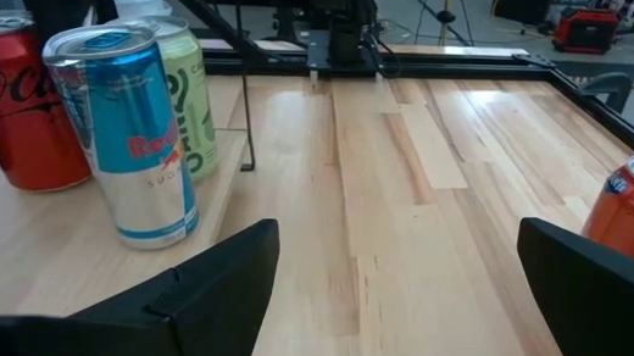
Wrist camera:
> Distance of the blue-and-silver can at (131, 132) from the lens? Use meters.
Maybe 0.213 meters.
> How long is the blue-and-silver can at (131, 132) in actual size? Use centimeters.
It's 13.8 centimeters long.
